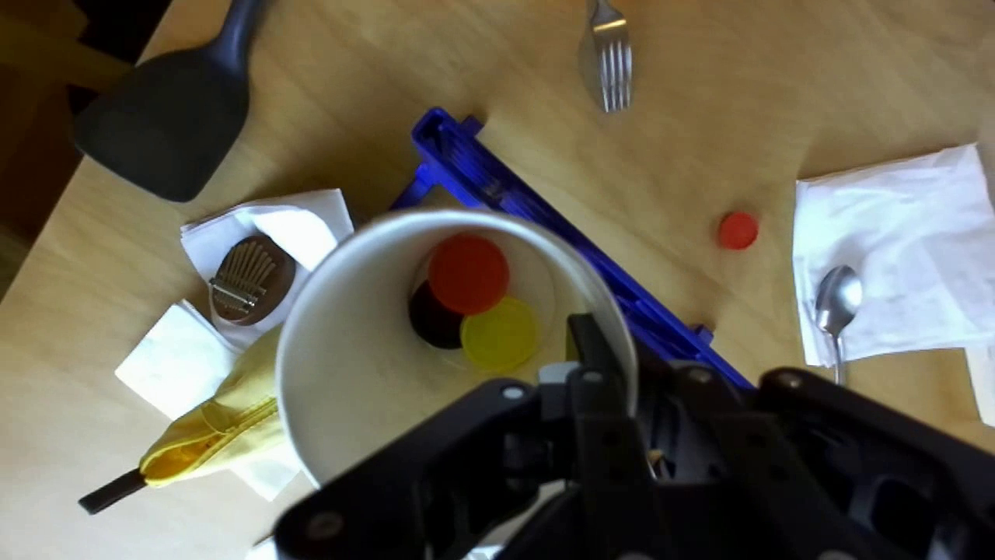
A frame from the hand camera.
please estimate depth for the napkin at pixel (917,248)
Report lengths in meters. 0.483 meters from the camera.
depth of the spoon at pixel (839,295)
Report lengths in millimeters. Somewhere near 482 millimeters.
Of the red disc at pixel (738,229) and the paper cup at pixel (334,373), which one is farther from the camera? The red disc lies farther out.
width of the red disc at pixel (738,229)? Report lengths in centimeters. It's about 3.4 centimeters across.
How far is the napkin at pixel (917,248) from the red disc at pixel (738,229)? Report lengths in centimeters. Around 15.5 centimeters.
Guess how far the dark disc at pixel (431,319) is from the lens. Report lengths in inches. The dark disc at pixel (431,319) sits about 8.9 inches away.
